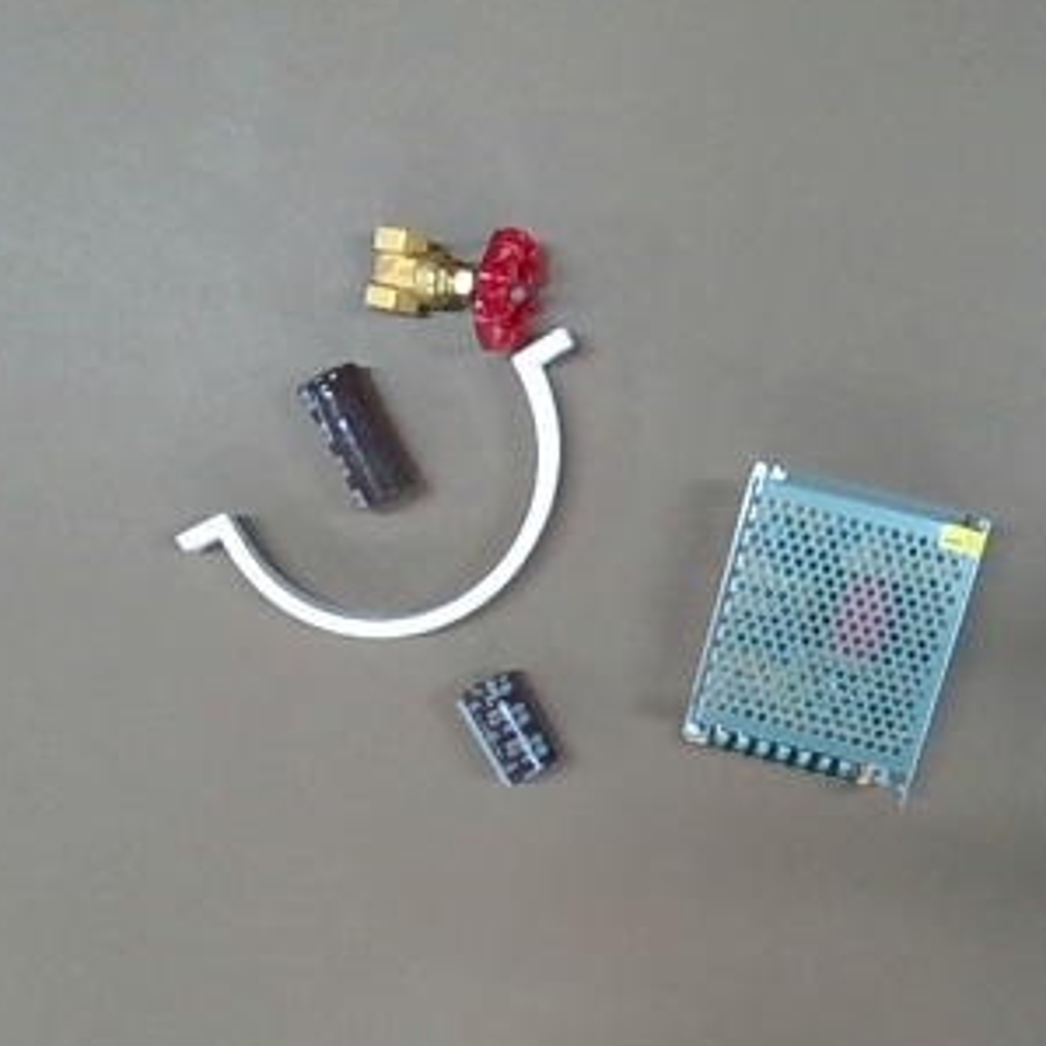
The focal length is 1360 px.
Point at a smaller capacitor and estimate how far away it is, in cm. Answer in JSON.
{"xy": [344, 404], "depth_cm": 59.5}
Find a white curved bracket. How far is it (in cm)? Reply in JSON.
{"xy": [218, 533], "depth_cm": 61.2}
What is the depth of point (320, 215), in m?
0.603
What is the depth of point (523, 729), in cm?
61.6
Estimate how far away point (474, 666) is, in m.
0.637
